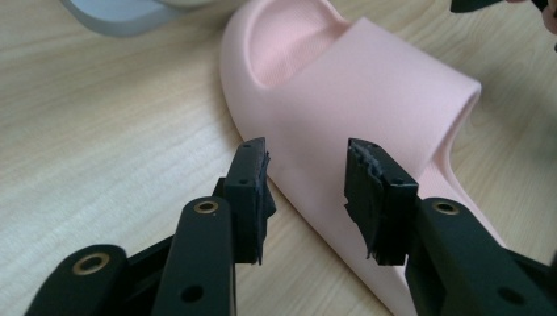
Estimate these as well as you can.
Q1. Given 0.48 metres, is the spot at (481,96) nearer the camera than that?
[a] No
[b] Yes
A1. [b]

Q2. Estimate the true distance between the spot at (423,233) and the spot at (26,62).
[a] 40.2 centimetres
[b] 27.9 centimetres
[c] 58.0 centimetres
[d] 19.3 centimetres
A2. [d]

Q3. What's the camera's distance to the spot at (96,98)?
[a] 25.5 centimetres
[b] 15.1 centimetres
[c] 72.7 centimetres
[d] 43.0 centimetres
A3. [b]

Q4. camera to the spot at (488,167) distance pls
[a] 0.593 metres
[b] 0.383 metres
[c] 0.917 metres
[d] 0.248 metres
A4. [d]

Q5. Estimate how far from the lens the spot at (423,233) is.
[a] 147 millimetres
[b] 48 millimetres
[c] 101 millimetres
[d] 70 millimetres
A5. [d]

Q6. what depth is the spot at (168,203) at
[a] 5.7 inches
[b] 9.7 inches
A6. [a]

